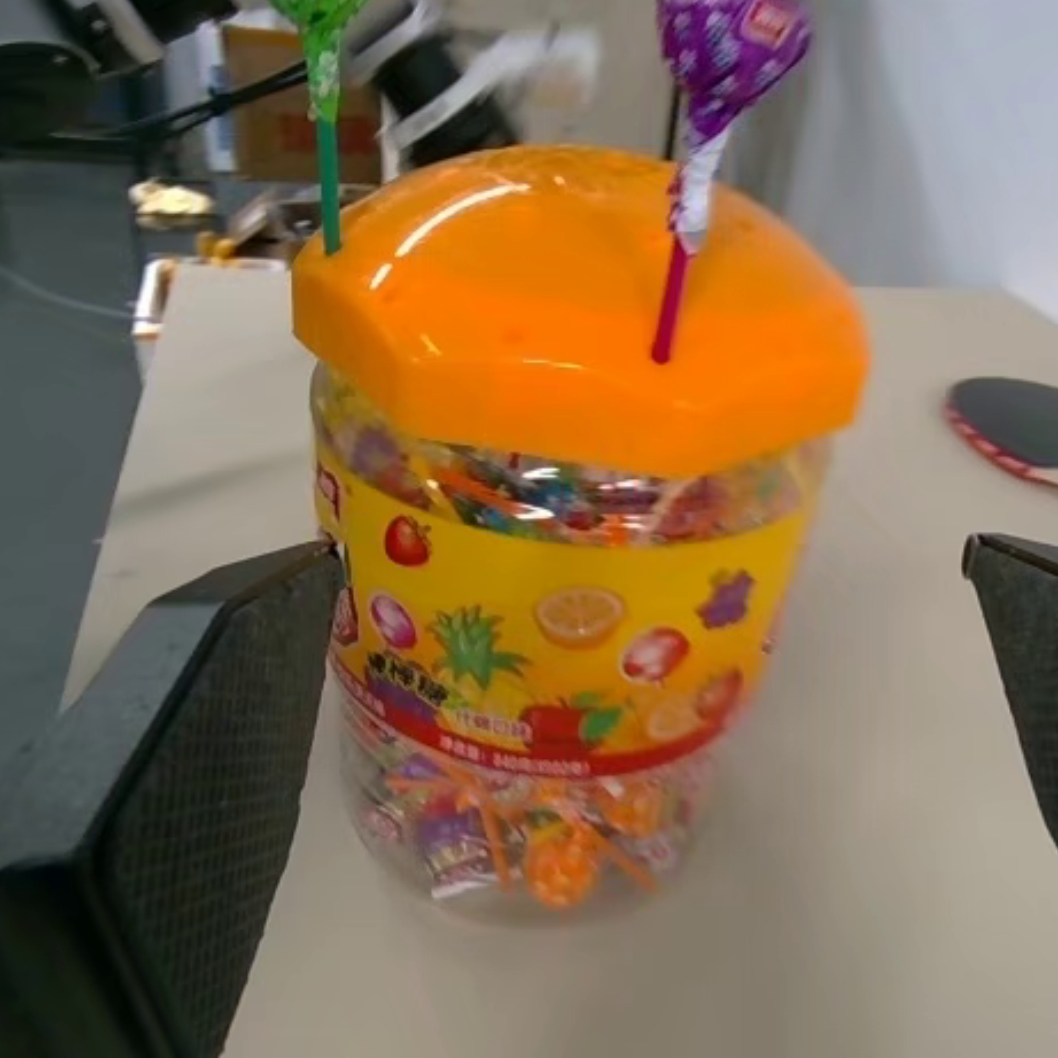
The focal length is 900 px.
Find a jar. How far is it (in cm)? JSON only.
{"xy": [565, 517], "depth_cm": 18.2}
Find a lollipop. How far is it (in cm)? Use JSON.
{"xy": [733, 14], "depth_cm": 14.2}
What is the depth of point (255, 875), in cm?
7.5
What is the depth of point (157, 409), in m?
0.462
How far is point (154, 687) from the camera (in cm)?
6.5
